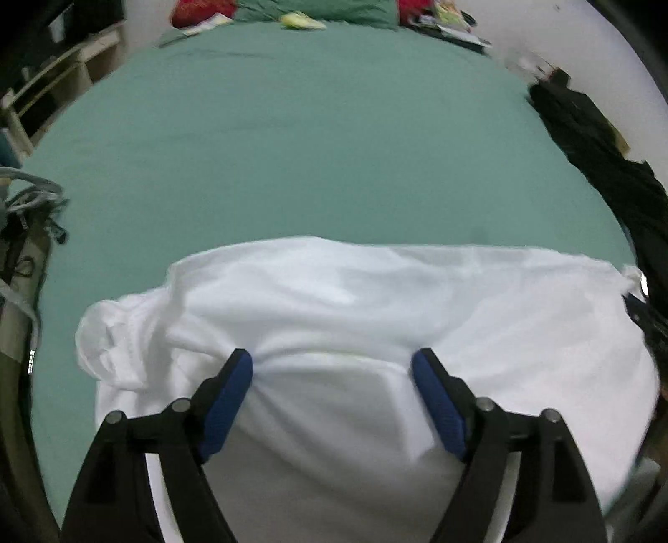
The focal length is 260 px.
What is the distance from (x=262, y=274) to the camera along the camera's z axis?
13.1 centimetres

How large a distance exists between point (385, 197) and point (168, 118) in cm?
26.8

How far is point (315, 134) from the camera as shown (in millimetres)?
200

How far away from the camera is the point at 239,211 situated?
0.159m

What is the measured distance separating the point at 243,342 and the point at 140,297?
3.03 inches

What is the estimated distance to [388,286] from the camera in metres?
0.135

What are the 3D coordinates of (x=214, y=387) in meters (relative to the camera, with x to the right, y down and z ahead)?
(-0.043, 0.039, 0.084)

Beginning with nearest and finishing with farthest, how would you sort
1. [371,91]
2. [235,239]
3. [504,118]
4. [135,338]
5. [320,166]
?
[135,338]
[235,239]
[320,166]
[371,91]
[504,118]

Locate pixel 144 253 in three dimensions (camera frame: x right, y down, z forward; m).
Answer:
(-0.129, -0.021, 0.142)

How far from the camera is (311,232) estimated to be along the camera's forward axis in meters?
0.156

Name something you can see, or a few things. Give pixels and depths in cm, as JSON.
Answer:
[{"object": "large white garment", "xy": [376, 301], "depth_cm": 13.2}, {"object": "green bed", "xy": [313, 146], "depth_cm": 19.2}]

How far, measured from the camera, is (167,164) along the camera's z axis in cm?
17.8

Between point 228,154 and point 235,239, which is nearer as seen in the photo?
point 235,239

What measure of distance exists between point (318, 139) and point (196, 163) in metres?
0.108

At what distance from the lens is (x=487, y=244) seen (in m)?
0.170

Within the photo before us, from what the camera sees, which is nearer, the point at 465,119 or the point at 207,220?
the point at 207,220

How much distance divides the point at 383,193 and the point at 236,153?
0.411 ft

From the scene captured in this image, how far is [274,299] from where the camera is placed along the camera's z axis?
12.5 cm
